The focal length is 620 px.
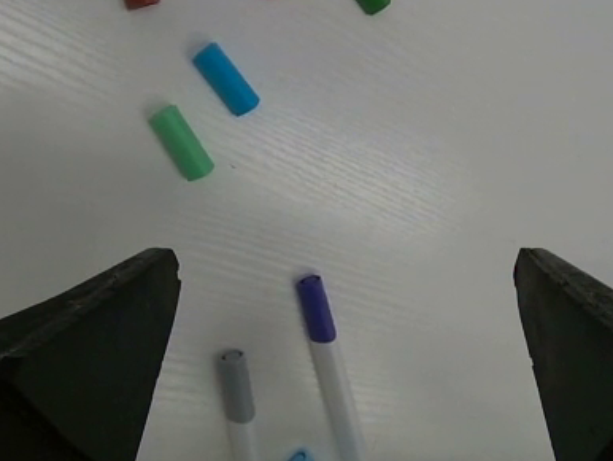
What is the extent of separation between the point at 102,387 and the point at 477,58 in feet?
0.851

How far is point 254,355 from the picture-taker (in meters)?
0.289

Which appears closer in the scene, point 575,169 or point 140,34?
point 140,34

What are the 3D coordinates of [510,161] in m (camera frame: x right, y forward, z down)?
(0.113, 0.332, -0.038)

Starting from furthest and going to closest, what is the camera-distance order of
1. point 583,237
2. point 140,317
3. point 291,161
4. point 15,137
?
1. point 583,237
2. point 291,161
3. point 15,137
4. point 140,317

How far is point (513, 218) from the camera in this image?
0.339 metres

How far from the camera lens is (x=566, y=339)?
0.112 meters

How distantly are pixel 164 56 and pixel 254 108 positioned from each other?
4.3cm

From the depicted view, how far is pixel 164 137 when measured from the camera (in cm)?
25.3

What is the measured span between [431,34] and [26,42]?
178mm

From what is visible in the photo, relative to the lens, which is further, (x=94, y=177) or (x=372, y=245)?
(x=372, y=245)

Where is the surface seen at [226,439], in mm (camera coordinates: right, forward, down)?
(-35, 291, 94)

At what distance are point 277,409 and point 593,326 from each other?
221mm

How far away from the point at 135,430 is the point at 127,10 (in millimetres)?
169

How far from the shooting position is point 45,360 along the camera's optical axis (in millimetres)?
96

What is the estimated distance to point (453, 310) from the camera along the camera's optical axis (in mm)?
333

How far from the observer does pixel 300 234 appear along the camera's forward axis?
288mm

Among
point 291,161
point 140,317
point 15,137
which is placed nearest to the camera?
point 140,317

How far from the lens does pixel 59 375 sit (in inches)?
3.95

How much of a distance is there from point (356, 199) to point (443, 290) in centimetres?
7.4

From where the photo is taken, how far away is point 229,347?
284 millimetres

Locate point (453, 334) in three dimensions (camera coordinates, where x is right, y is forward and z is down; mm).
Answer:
(80, 336, 56)
